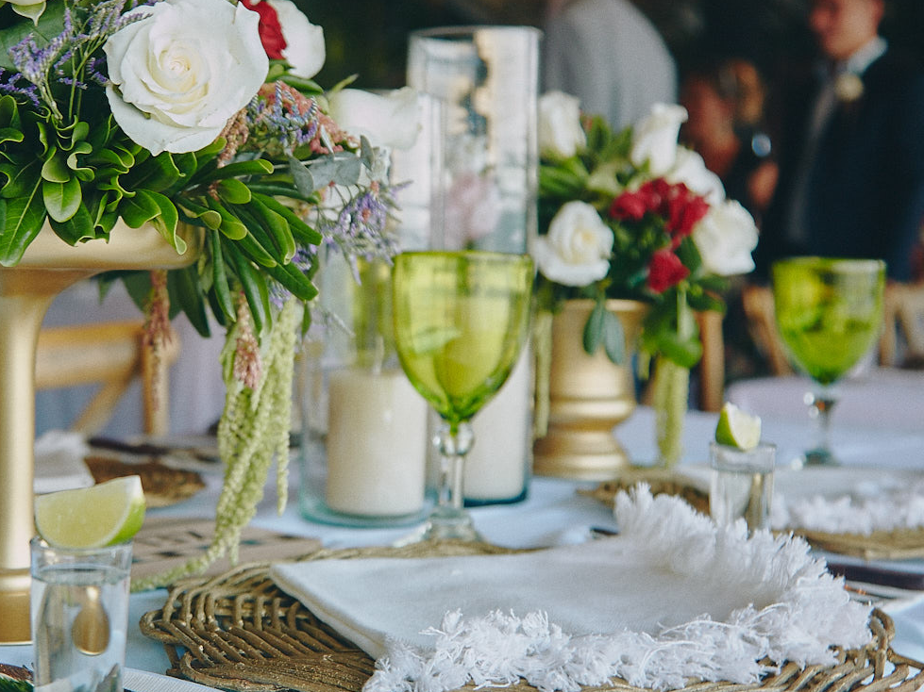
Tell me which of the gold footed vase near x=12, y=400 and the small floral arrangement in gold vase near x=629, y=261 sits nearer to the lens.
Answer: the gold footed vase
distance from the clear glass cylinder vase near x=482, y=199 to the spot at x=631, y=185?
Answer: 177 millimetres
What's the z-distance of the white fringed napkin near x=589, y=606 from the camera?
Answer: 792 millimetres
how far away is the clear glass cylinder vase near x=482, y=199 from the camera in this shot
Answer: 1170 millimetres
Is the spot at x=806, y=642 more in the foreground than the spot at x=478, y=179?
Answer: yes
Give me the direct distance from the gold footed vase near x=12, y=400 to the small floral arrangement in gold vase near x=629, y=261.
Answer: 552 millimetres
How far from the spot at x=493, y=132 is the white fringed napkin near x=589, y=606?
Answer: 456 millimetres
